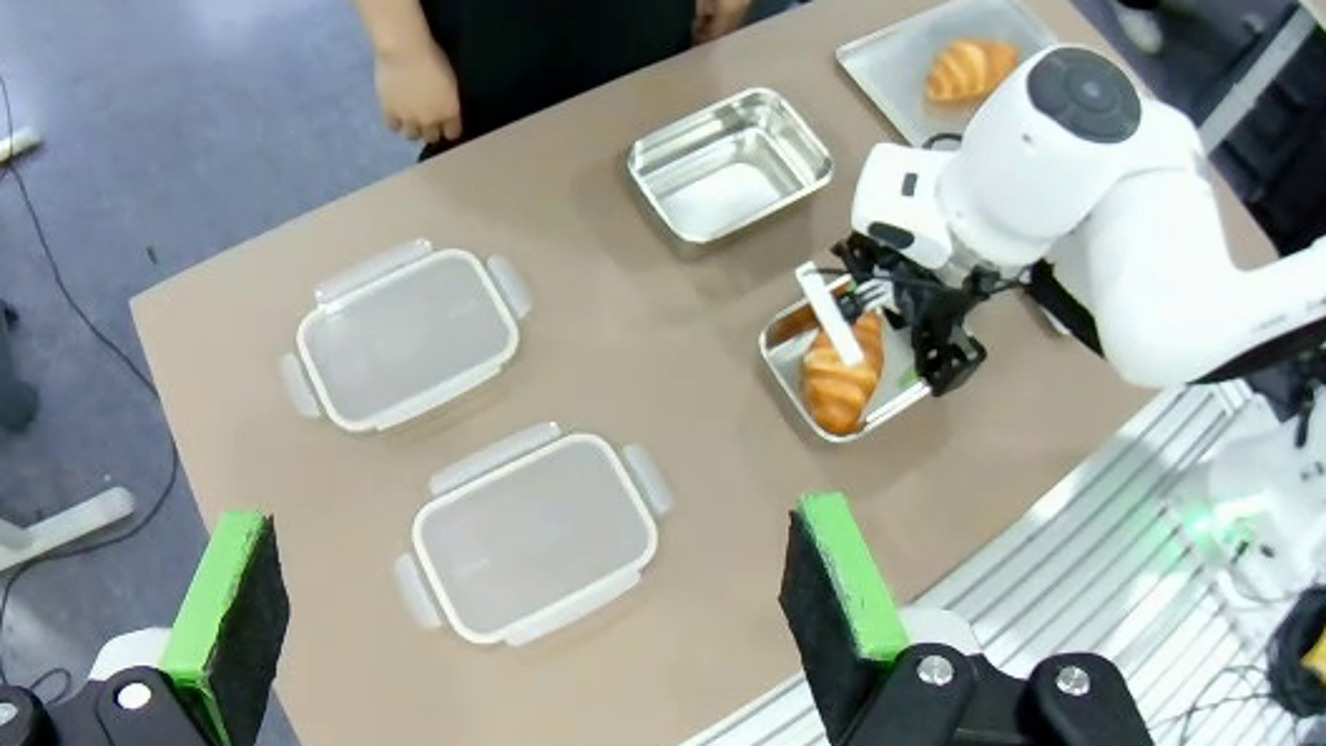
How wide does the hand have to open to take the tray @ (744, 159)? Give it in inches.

4.7 in

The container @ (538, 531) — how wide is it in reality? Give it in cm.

16.4 cm

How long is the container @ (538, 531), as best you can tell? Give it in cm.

24.1 cm

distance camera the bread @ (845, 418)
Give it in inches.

29.8 in

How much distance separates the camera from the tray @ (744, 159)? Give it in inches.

36.4 in

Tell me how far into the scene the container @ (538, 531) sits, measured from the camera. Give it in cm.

74.6 cm

